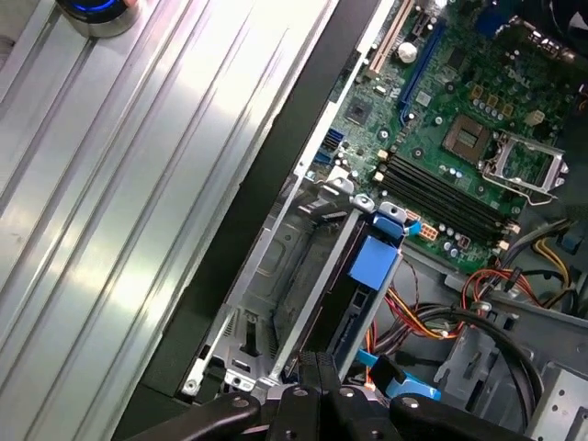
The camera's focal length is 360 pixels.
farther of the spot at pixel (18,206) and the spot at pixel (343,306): The spot at pixel (18,206).
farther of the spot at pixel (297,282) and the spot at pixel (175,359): The spot at pixel (297,282).
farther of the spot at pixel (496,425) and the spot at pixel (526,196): The spot at pixel (526,196).
